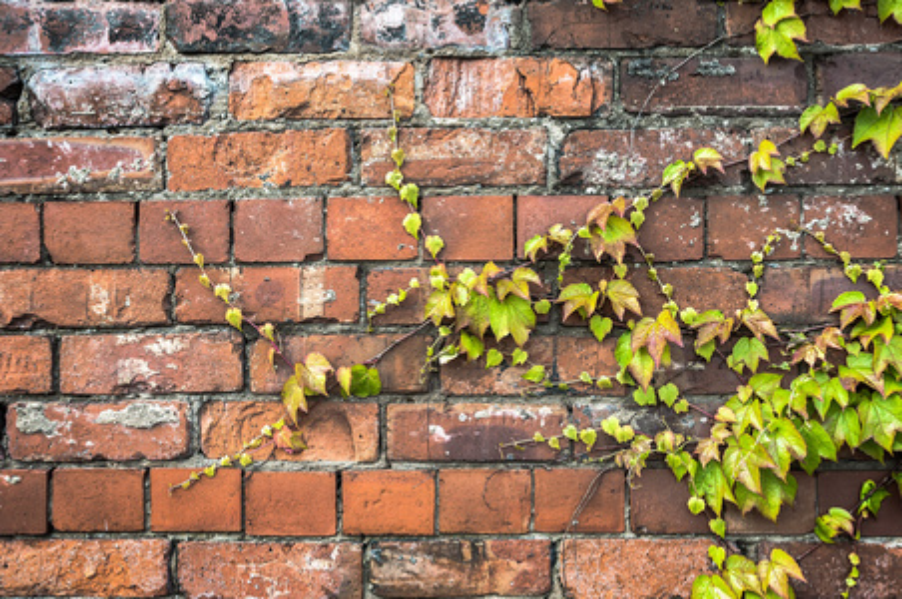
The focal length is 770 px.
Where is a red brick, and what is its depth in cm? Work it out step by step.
Location: (457, 156)
Edges: (362, 156), (543, 156)
Span in pixels = 543 - 362 = 181 px
True span ≈ 21.6 cm
Distance from the camera = focal length · true span / span in pixels = 770 · 21.6 / 181 = 91.9 cm
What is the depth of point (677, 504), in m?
0.917
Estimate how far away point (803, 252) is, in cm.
91.3
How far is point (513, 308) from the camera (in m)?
0.905
